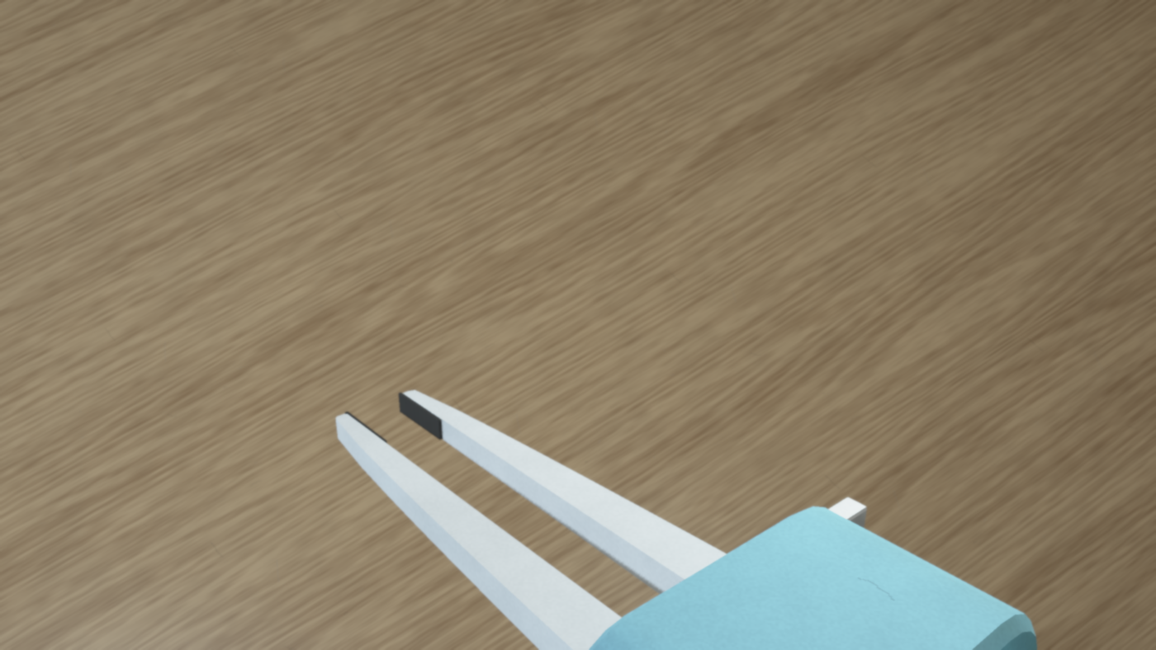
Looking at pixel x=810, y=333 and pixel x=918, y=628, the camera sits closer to pixel x=918, y=628.
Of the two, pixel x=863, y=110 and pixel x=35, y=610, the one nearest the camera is pixel x=35, y=610.
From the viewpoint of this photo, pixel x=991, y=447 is 1.34 m away.
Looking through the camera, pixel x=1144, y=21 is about 1.63 m away.
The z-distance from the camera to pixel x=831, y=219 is 1.49 m.
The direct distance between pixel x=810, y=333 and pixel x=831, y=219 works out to 0.19 m.
